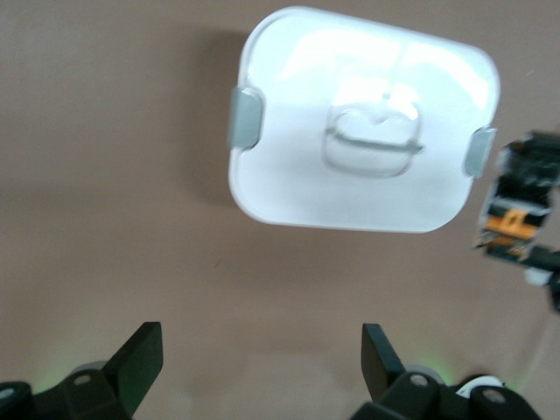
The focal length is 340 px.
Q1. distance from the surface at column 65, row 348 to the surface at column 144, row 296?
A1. 16.4 cm

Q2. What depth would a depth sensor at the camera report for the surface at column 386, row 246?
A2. 64.7 cm

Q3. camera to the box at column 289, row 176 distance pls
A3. 39.9 cm

